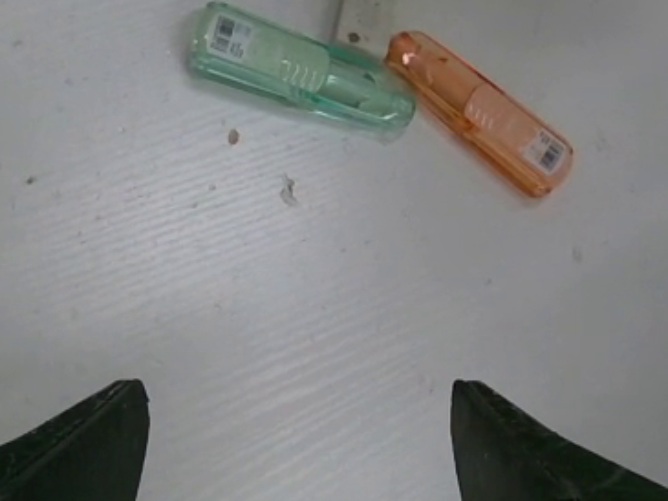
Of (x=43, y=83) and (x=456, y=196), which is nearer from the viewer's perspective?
(x=43, y=83)

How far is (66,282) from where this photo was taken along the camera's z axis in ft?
0.76

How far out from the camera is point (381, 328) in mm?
258

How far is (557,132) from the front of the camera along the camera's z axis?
0.29 metres

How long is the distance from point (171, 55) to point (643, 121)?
0.658ft

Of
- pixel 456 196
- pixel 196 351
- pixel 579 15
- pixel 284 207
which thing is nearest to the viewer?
pixel 196 351

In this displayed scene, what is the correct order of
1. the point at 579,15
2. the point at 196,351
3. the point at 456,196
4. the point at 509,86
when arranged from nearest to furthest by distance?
the point at 196,351 → the point at 456,196 → the point at 509,86 → the point at 579,15

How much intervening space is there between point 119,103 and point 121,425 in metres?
0.15

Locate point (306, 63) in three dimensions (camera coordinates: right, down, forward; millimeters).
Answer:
(-10, -66, 262)

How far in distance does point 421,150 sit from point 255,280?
0.277 ft

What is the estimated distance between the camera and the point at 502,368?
0.27 m

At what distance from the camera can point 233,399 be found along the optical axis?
0.24 meters

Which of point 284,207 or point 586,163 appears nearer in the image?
point 284,207

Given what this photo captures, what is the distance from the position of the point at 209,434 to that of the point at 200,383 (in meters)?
0.02

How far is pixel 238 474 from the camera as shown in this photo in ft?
0.76

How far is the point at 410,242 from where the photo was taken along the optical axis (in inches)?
10.64

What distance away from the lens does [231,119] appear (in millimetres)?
262

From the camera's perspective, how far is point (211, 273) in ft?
0.81

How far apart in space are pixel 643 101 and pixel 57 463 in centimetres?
29.8

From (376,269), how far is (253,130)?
67mm

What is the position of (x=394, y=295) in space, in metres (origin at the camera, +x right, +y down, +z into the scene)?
(0.022, 0.017, 0.263)

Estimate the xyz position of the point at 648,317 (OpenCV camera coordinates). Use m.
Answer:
(0.129, 0.028, 0.293)

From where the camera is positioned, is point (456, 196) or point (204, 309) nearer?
point (204, 309)
